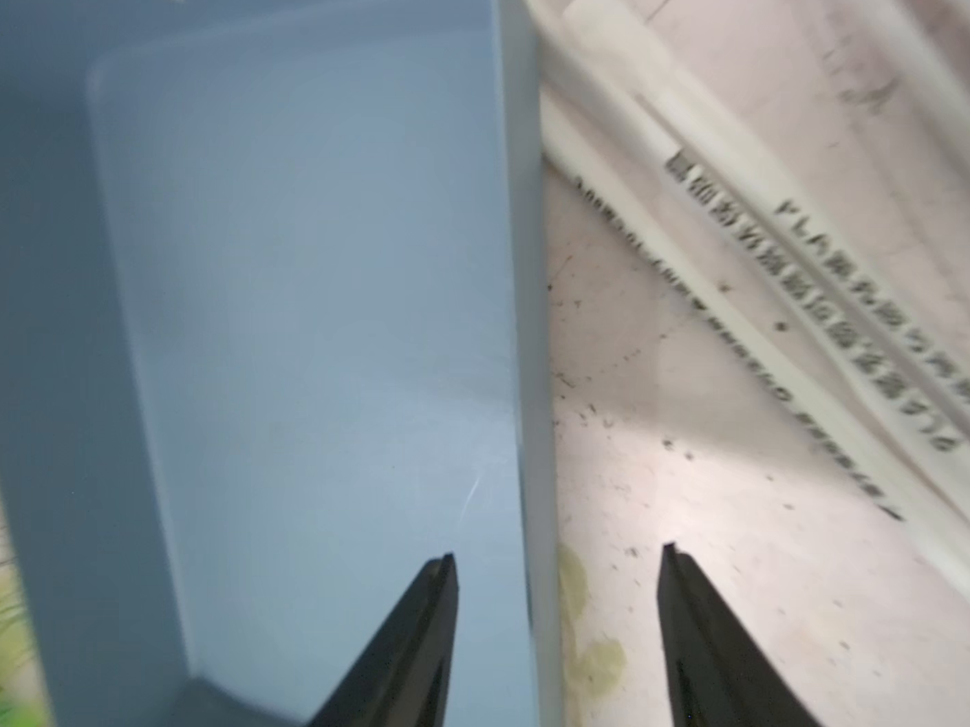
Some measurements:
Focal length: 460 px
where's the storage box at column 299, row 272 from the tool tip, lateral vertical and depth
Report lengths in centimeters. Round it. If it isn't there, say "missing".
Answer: left: 8, up: 4, forward: 7
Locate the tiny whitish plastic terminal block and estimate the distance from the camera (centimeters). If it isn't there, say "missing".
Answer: missing
